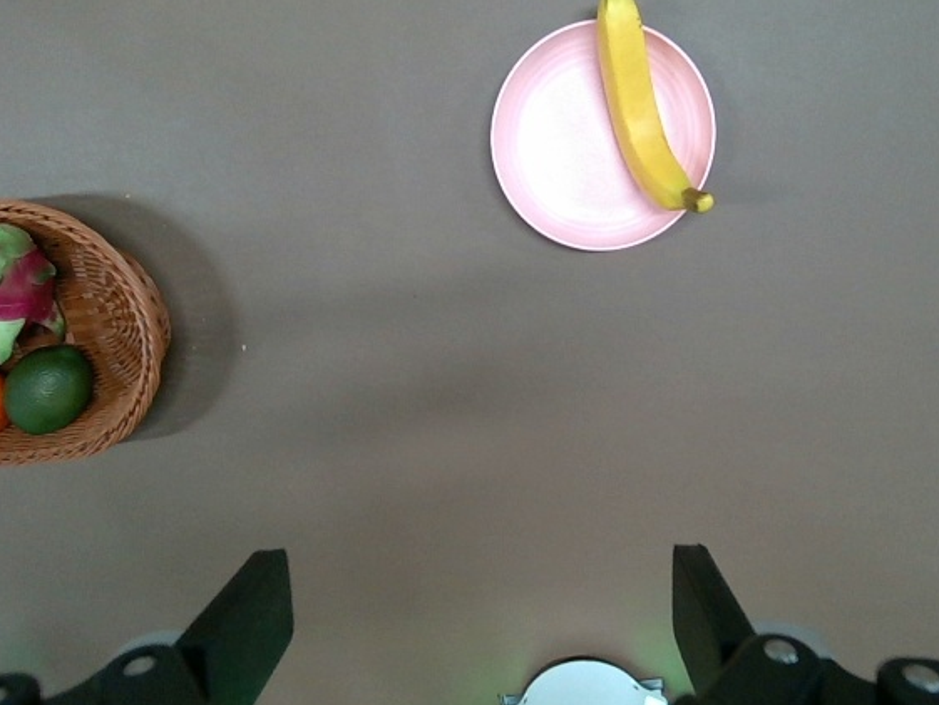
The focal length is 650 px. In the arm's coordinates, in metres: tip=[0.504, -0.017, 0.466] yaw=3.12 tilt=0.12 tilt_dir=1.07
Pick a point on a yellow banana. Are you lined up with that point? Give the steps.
Yellow banana: pixel (651, 163)
Going straight down, the gripper lands at: (535, 274)
Offset right in the picture ≈ 0.100 m
Offset up in the picture ≈ 0.102 m
Picture right, in the arm's axes = (cos(yaw), sin(yaw)) = (cos(3.12), sin(3.12)) = (-1.000, 0.022)
Picture up, in the arm's axes = (-sin(yaw), cos(yaw)) = (-0.022, -1.000)
Move = offset right · picture right + offset up · picture up = 0.100 · (-1.000, 0.022) + 0.102 · (-0.022, -1.000) = (-0.102, -0.100) m
Target = tip + move = (0.504, -0.017) + (-0.102, -0.100) = (0.402, -0.117) m
Length of the move = √((-0.102)² + (-0.100)²) = 0.143 m
Lined up (within 0.02 m)? 0.143 ≥ 0.02, so no
